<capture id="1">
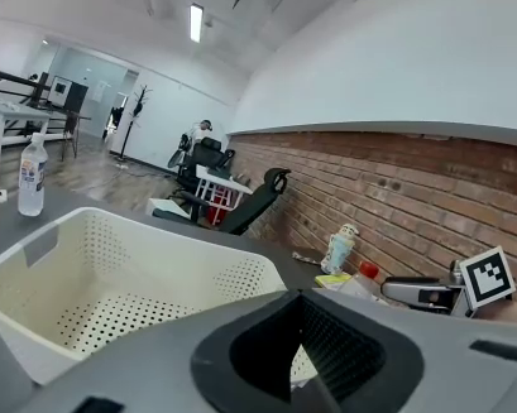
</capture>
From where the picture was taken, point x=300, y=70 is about 1.56 m away.
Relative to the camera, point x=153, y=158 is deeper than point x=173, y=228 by 3.72 m.
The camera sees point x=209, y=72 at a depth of 4.07 m.
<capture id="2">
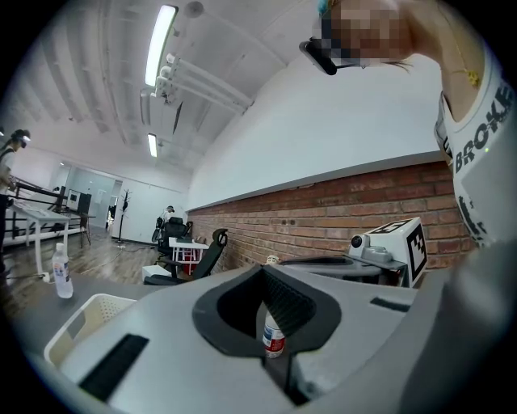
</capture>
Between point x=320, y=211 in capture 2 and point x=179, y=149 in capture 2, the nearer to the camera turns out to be point x=320, y=211 in capture 2.
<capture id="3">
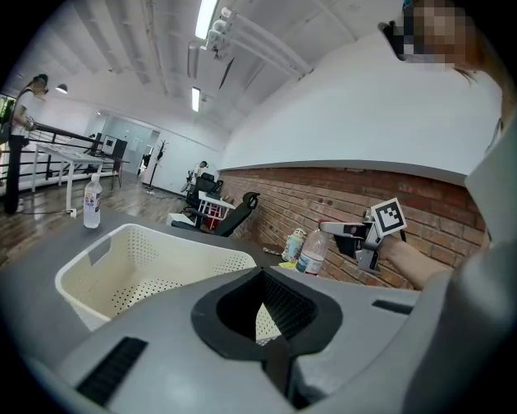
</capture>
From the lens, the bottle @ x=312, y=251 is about 0.29 m away.
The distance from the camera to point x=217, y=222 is 2.65 m.
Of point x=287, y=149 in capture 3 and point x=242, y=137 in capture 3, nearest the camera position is point x=287, y=149 in capture 3.
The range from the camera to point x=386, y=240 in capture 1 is 0.64 m.
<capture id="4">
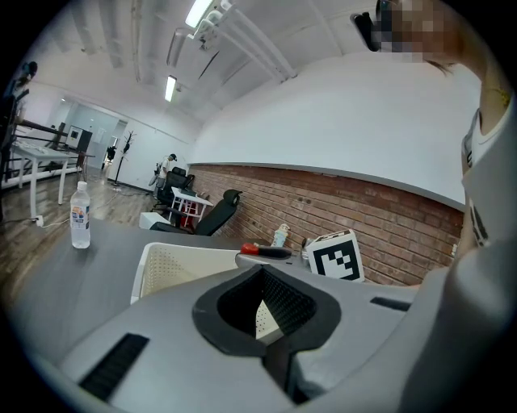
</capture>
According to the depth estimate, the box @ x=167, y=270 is 0.25 m from the camera.
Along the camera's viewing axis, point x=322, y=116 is 0.80 m out.
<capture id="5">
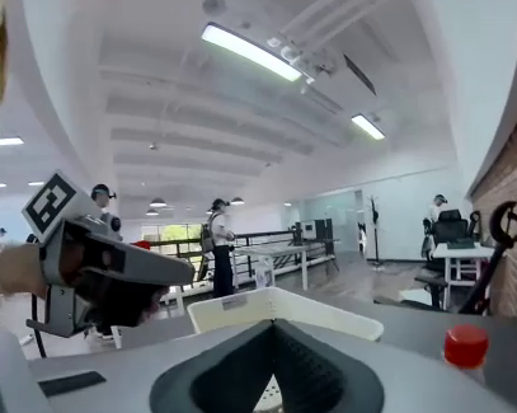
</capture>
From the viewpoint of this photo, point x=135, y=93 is 3.01 m away.
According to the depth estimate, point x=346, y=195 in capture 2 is 0.56 m from the camera.
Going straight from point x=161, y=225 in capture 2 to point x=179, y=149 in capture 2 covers 2.39 m.
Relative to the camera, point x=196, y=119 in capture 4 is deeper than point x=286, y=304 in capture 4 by 3.62 m.
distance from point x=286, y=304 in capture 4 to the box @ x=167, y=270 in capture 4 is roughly 0.33 m
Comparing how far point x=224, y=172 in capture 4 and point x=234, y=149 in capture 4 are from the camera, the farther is point x=224, y=172 in capture 4.
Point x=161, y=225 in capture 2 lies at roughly 3.13 m from the camera.
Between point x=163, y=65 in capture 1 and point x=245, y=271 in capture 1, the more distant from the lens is point x=163, y=65 in capture 1.
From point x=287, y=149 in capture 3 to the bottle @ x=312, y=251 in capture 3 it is 0.98 m.
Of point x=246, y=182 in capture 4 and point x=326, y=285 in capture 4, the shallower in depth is point x=326, y=285 in capture 4.
